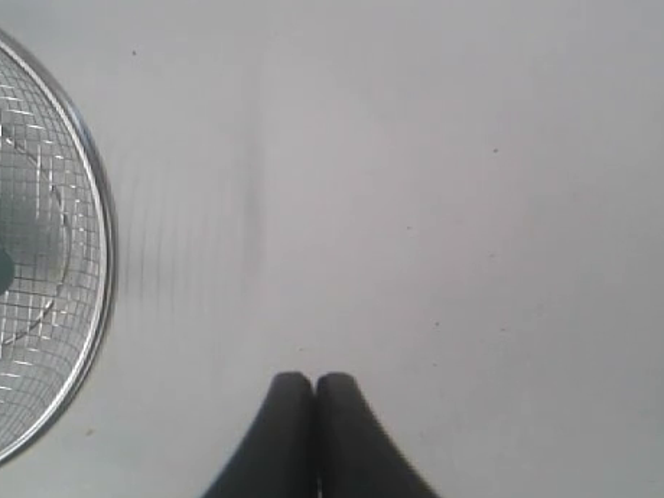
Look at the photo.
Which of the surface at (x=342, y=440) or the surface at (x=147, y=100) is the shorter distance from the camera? surface at (x=342, y=440)
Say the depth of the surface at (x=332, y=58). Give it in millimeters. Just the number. 304
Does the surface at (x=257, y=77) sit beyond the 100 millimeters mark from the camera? yes
